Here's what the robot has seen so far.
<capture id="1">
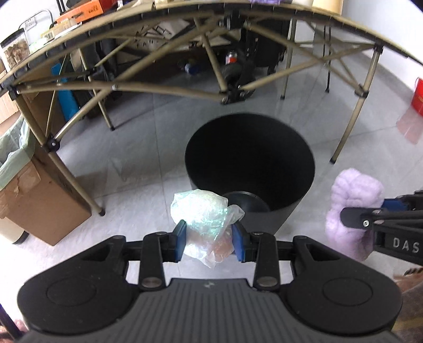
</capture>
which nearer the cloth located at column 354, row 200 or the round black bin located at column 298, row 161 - the cloth
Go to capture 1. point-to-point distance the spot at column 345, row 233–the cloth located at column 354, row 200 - 0.034 m
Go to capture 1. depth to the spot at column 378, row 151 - 0.662 m
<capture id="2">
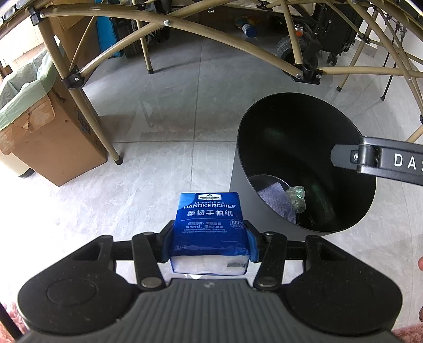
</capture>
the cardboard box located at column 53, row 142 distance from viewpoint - 0.362 m
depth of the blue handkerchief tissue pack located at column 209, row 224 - 0.124 m
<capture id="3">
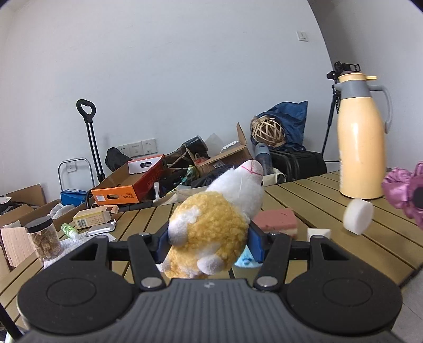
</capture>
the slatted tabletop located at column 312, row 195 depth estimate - 0.498 m
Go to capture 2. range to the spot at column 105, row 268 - 0.062 m
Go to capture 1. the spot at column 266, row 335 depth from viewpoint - 0.036 m
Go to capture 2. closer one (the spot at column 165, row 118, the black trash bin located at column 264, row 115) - the black trash bin located at column 264, row 115
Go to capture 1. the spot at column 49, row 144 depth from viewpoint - 0.310 m
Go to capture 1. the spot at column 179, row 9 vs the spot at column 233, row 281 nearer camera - the spot at column 233, row 281
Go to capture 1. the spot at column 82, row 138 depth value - 0.793 m
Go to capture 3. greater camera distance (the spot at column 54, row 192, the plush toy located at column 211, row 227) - the spot at column 54, row 192
